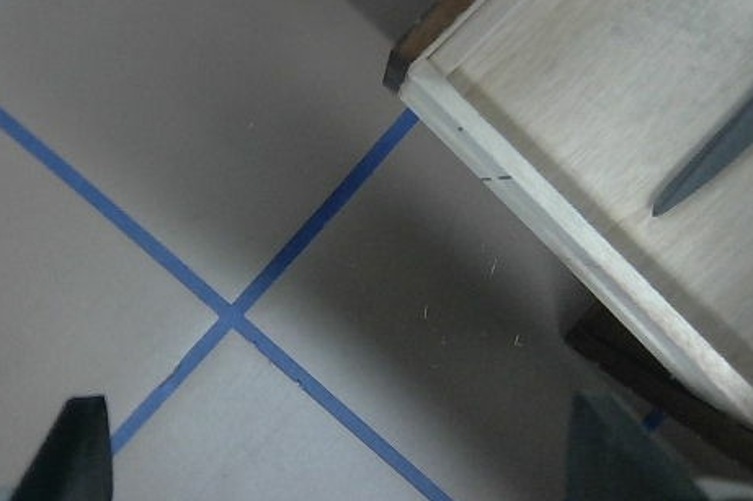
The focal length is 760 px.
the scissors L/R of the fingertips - Right.
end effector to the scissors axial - 17.4 centimetres.
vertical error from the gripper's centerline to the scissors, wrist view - 2.1 centimetres up.
